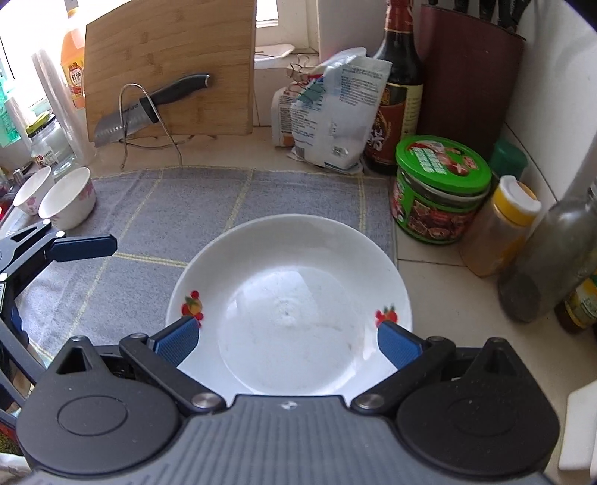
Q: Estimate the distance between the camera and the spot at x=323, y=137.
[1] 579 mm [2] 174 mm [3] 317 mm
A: [3]
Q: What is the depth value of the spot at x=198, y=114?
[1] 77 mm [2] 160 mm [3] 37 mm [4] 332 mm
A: [4]
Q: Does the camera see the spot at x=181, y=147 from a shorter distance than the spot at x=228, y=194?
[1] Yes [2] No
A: [2]
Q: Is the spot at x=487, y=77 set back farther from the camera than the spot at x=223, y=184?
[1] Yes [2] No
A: [2]
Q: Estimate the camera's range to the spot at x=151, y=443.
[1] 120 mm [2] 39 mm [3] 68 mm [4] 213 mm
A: [2]
